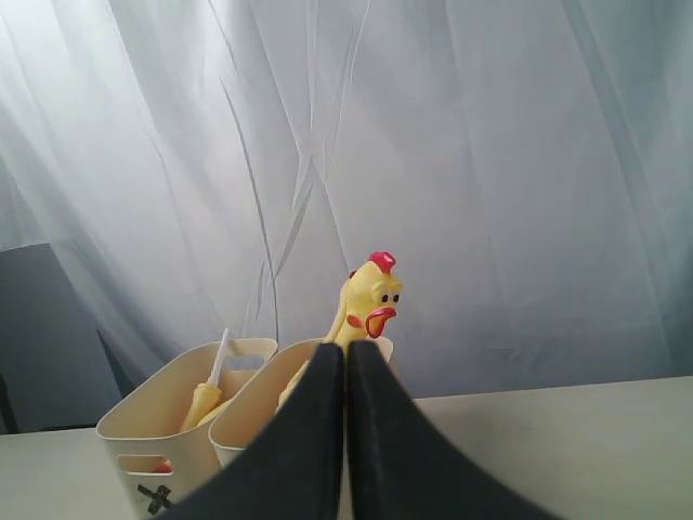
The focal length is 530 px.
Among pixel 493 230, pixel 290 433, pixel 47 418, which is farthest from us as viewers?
pixel 47 418

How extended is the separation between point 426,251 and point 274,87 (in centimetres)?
36.9

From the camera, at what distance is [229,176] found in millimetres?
947

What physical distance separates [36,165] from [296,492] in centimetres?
117.1

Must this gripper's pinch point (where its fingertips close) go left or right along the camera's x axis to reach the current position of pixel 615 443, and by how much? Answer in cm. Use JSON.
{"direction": "right", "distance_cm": 32.2}

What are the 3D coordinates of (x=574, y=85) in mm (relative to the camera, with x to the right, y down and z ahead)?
(322, -214, 756)

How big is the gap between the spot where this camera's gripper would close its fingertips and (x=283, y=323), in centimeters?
91.4

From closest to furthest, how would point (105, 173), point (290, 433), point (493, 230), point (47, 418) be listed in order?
point (290, 433), point (493, 230), point (105, 173), point (47, 418)

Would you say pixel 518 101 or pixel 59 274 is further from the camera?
pixel 59 274

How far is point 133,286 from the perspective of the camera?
1089 mm

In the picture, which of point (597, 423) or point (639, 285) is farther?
point (639, 285)

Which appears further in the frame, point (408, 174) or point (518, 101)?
point (408, 174)

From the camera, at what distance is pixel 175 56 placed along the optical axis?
90.3 centimetres

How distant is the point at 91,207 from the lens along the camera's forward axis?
1052 millimetres

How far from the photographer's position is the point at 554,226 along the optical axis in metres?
0.82

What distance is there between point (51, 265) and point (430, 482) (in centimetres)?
136.7

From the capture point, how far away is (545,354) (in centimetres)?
89.4

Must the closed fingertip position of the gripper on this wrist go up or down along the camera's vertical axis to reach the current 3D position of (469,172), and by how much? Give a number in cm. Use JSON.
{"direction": "up", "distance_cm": 13.2}

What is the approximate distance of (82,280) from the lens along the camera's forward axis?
1184 mm

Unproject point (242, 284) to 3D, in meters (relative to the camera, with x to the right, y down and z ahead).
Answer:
(-0.196, 0.089, 1.012)

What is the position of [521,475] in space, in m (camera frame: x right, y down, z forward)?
(0.205, 0.277, 0.627)

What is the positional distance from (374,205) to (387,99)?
0.568ft

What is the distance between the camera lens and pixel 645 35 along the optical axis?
71.5 cm

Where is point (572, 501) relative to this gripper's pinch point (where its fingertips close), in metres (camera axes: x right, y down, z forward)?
(0.242, 0.249, 0.453)

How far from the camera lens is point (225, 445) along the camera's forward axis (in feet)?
2.02

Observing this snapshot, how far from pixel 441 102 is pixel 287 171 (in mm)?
281

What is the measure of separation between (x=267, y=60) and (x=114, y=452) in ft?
1.98
